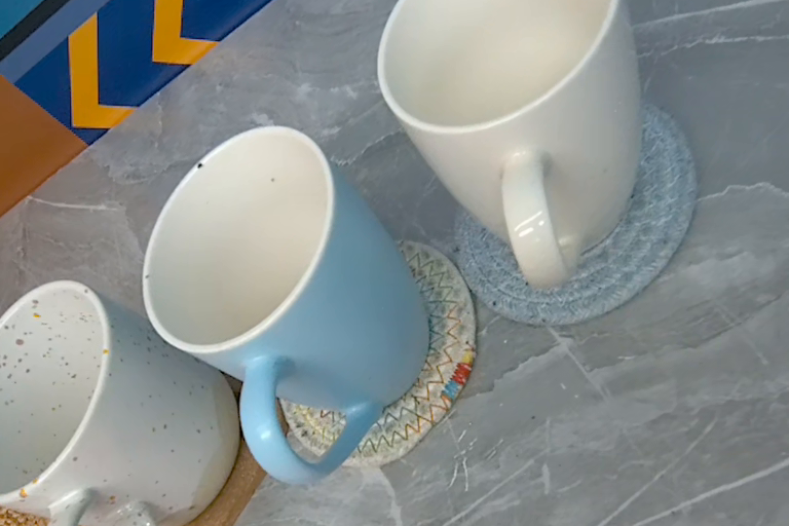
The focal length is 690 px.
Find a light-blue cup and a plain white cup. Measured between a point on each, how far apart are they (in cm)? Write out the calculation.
Light-blue cup: pixel (258, 278), depth ≈ 29.6 cm
Plain white cup: pixel (504, 47), depth ≈ 26.9 cm
Gap in the image plane ≈ 13.0 cm
Depth gap = 29.6 − 26.9 = 2.7 cm
Straight-line distance = √(gap in the image plane² + depth gap²) = √(13.0² + 2.7²) = 13.3 cm
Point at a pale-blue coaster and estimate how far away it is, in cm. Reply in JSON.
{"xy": [621, 265], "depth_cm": 28.4}
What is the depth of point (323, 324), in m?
0.233
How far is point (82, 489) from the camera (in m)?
0.270
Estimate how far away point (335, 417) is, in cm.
32.6
